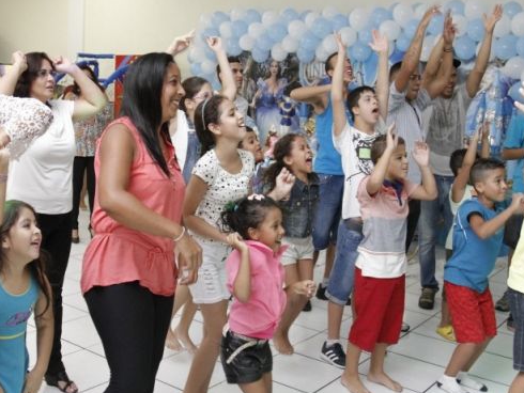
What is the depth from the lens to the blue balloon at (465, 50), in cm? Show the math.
Edges: (465, 34), (465, 62)
True size across the view ≈ 24.0 cm
Size in pixels = 62 - 34 = 28 px
Focal length ≈ 640 px
Distance from the camera = focal length × true size / size in pixels = 640 × 24.0 / 28 = 548.6 cm
